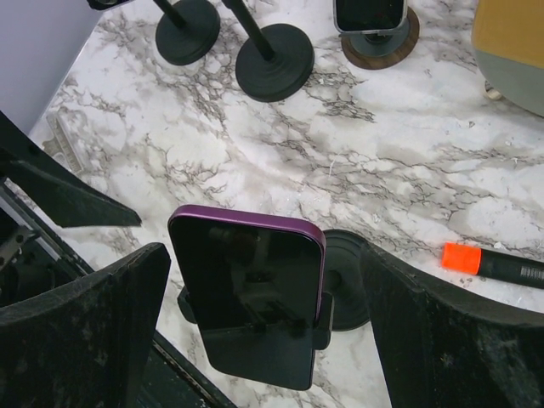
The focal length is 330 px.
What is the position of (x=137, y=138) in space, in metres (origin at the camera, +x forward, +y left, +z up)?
(0.524, 0.217, 0.107)

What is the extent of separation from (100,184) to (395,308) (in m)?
0.539

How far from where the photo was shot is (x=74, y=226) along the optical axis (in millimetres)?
247

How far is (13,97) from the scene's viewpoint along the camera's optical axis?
0.613 m

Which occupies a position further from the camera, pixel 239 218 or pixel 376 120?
pixel 376 120

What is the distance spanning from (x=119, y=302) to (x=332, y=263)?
29.6cm

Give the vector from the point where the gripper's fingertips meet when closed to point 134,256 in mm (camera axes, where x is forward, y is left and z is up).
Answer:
(-28, 45, 1)

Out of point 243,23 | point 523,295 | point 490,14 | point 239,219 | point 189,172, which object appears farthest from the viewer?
point 189,172

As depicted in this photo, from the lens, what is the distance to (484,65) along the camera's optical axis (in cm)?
29.8

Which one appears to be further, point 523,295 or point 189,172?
point 189,172

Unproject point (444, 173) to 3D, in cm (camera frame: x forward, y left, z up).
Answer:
(36.4, -18.6, 3.6)

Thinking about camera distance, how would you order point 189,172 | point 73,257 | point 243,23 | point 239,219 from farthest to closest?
1. point 73,257
2. point 189,172
3. point 243,23
4. point 239,219

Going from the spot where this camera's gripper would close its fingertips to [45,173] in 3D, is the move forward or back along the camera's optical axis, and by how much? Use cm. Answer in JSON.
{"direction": "forward", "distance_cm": 6.4}

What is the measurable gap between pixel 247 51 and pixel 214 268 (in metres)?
0.389

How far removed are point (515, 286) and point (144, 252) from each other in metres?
0.352

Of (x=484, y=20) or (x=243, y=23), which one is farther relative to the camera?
(x=243, y=23)

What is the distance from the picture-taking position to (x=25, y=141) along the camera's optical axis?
0.214 metres

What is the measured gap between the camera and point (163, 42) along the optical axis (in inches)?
20.68

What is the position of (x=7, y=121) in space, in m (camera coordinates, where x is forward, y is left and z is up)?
(0.209, 0.170, 0.054)

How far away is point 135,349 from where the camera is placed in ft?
0.369

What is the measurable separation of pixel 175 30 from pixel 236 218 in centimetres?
49.0

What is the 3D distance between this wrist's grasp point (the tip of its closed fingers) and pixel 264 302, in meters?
0.034

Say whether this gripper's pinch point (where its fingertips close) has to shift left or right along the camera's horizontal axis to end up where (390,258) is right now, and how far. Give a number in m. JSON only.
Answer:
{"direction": "right", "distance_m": 0.046}

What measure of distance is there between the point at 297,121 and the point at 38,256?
47.1 centimetres

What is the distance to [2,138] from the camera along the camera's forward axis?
0.665ft

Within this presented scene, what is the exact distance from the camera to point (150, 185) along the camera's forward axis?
0.497m

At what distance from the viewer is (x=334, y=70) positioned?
431 millimetres
